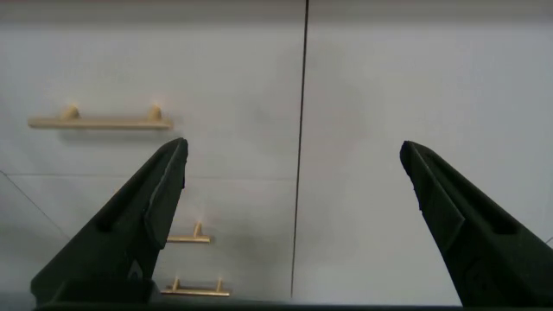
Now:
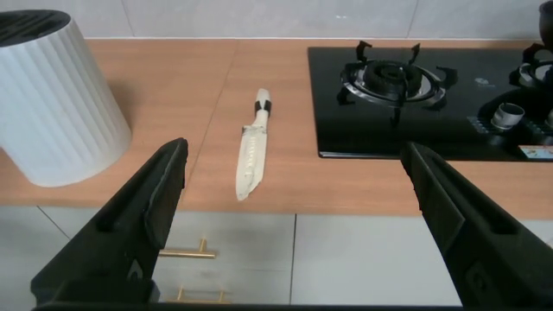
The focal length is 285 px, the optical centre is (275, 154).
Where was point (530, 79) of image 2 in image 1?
out of view
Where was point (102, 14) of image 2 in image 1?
out of view
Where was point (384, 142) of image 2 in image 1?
out of view
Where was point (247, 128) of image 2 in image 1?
out of view
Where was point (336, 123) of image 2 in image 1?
out of view
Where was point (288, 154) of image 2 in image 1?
out of view
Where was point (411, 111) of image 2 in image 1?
out of view
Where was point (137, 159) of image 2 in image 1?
out of view
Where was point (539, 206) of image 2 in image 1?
out of view
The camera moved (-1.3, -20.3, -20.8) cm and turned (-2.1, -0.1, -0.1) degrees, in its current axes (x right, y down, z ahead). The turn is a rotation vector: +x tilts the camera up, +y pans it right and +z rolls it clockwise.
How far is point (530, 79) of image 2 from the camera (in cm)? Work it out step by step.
In image 1: out of view, so can't triangulate
Depth ≈ 60.2 cm
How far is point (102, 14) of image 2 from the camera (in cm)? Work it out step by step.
In image 1: out of view, so can't triangulate
Depth ≈ 77.9 cm
